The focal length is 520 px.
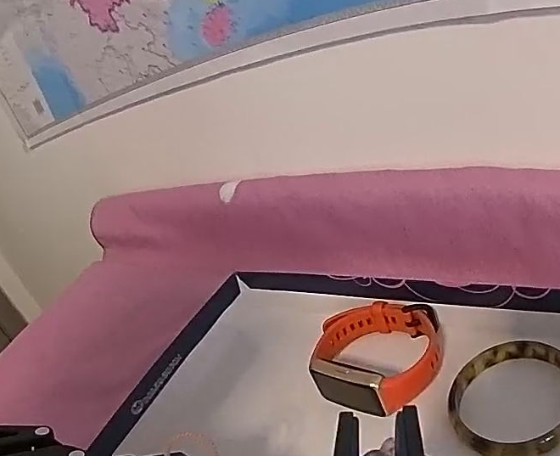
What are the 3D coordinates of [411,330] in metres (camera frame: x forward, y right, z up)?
(0.266, 0.070, -0.054)

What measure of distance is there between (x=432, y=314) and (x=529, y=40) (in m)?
0.156

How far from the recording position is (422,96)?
0.304 metres

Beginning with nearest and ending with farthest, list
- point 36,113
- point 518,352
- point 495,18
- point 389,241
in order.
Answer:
point 518,352 → point 495,18 → point 389,241 → point 36,113

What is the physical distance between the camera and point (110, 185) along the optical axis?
637mm

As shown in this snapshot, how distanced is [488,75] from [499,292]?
12.6 cm

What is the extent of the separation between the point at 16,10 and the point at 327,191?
463mm

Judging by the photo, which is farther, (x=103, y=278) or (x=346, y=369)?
(x=103, y=278)

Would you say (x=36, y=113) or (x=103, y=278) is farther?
(x=36, y=113)

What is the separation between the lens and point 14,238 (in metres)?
1.128

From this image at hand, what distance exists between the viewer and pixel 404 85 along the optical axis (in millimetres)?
309

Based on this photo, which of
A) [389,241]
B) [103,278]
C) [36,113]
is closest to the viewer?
[389,241]

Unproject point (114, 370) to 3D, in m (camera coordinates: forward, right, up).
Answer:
(0.381, -0.132, -0.106)

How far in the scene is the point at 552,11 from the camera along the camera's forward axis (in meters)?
0.223

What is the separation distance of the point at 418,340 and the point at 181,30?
0.300 m

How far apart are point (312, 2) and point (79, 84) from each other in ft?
1.108

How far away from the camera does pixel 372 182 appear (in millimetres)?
354

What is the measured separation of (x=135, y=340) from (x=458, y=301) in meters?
0.265

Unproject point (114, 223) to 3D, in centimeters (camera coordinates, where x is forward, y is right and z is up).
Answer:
(60.1, -19.8, 0.9)

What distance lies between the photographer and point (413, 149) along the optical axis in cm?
33.3

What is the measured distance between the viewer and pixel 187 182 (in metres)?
0.522

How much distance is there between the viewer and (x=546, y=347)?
0.684 ft

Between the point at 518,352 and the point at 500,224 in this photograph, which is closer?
the point at 518,352
